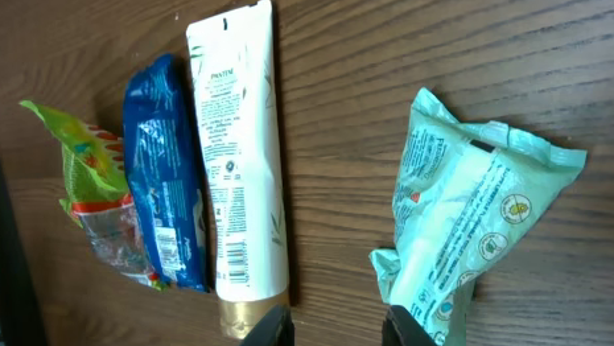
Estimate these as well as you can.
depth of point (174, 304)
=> 0.402 m
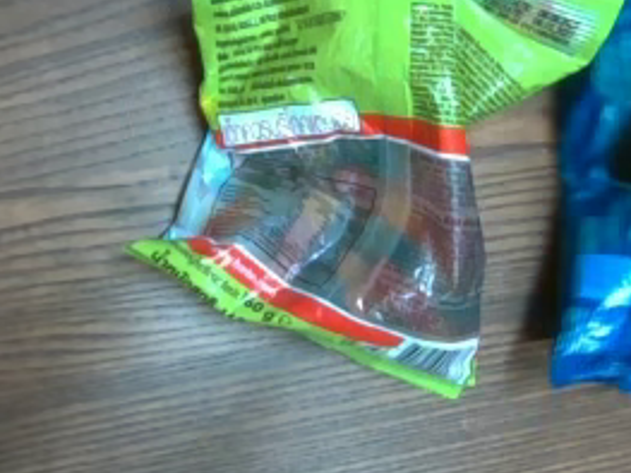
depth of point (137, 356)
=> 0.283 m
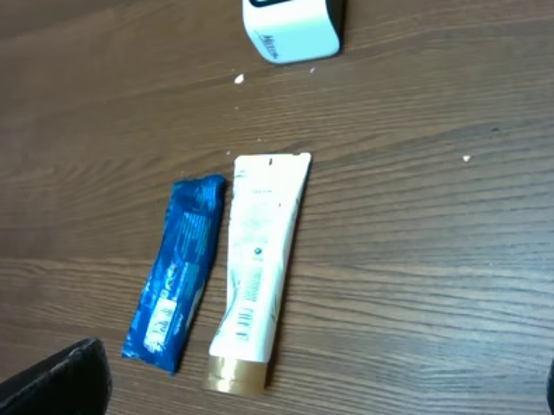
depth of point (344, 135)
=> 0.420 m
